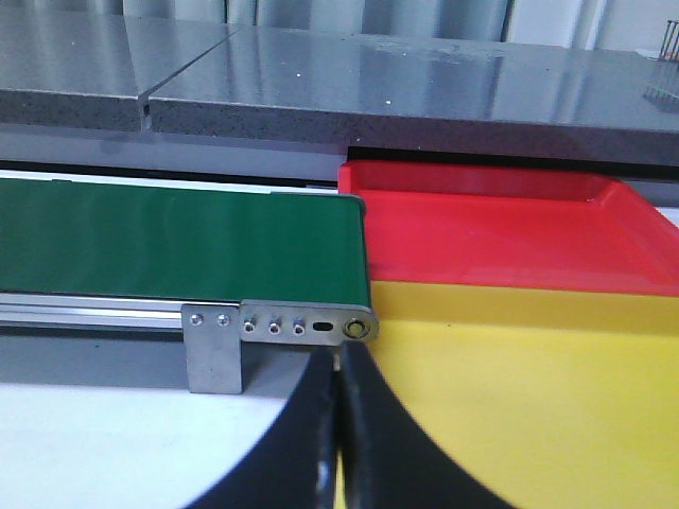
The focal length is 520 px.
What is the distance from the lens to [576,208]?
1.963ft

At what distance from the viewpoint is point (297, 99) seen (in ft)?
1.947

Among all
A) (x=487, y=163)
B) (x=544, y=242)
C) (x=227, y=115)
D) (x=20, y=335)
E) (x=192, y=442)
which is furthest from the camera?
(x=487, y=163)

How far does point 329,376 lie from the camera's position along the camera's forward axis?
0.314ft

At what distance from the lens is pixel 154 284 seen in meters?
0.312

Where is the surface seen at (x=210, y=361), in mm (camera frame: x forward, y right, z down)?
(318, -76, 72)

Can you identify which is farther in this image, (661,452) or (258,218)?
(258,218)

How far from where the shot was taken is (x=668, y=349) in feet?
1.280

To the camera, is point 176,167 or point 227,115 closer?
point 227,115

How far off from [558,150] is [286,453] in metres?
0.579

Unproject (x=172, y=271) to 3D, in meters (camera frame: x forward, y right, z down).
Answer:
(0.324, -0.101, 0.018)

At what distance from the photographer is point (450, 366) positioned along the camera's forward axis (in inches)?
14.18

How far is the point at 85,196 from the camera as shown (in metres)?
0.406

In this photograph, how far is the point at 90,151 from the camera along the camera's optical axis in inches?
23.92

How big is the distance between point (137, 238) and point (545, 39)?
1.049 m

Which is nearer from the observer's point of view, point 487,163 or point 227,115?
point 227,115

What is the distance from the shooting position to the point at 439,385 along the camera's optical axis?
1.131 ft

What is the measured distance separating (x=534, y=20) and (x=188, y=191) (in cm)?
96.4

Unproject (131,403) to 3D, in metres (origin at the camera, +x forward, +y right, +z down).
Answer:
(0.321, -0.125, 0.098)

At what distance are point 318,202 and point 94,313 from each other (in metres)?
0.188

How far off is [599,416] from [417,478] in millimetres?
315

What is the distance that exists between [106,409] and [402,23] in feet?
3.431

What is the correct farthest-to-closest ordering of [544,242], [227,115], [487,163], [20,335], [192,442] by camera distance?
[487,163]
[227,115]
[544,242]
[20,335]
[192,442]
